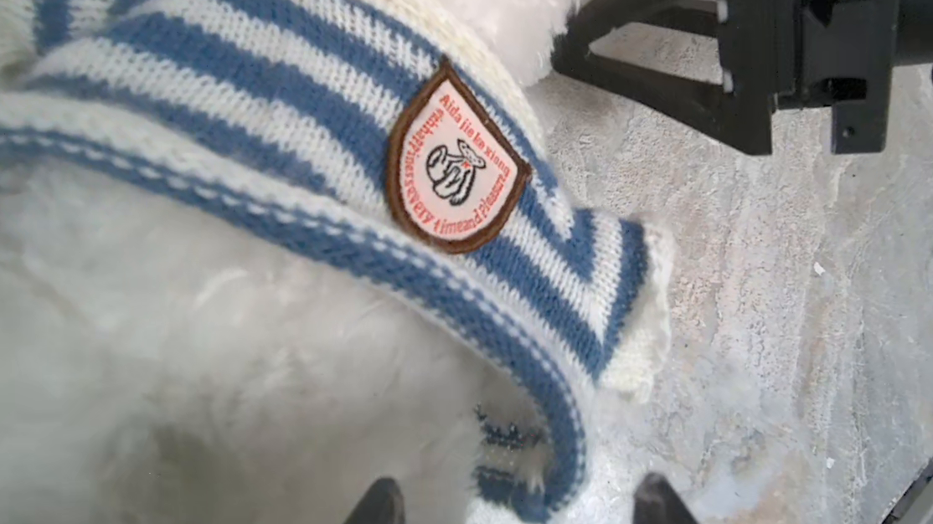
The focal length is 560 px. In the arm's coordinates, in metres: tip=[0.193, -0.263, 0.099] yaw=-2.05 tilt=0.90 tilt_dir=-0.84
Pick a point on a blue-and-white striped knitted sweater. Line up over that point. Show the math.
Blue-and-white striped knitted sweater: at (212, 69)
Going straight down, the gripper lands at: (387, 464)
Gap right in the image ≈ -0.058 m
Gap up in the image ≈ 0.074 m
Image right, in the arm's axes = (cos(yaw), sin(yaw)) = (cos(-2.05), sin(-2.05)) = (-0.461, -0.887)
Image up, in the arm's axes = (-sin(yaw), cos(yaw)) = (0.887, -0.461)
Move = gap right × image right + gap up × image up = -0.058 × (-0.461, -0.887) + 0.074 × (0.887, -0.461) = (0.092, 0.017) m
New position = tip + move = (0.193, -0.263) + (0.092, 0.017) = (0.285, -0.246) m
Distance to move = √(0.092² + 0.017²) = 0.094 m
Lined up before moving (within 0.02 m)? 0.094 ≥ 0.02, so no
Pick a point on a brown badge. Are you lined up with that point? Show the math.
Brown badge: at (457, 174)
Going straight down, the gripper lands at: (387, 464)
Gap right in the image ≈ -0.007 m (measured parallel to the ground, though from here the point appears right of the landing spot)
Gap up in the image ≈ 0.059 m
Image right, in the arm's axes = (cos(yaw), sin(yaw)) = (cos(-2.05), sin(-2.05)) = (-0.461, -0.887)
Image up, in the arm's axes = (-sin(yaw), cos(yaw)) = (0.887, -0.461)
Move = gap right × image right + gap up × image up = -0.007 × (-0.461, -0.887) + 0.059 × (0.887, -0.461) = (0.056, -0.021) m
New position = tip + move = (0.193, -0.263) + (0.056, -0.021) = (0.249, -0.284) m
Distance to move = √(0.056² + (-0.021)²) = 0.060 m
Lined up (within 0.02 m)? 0.060 ≥ 0.02, so no
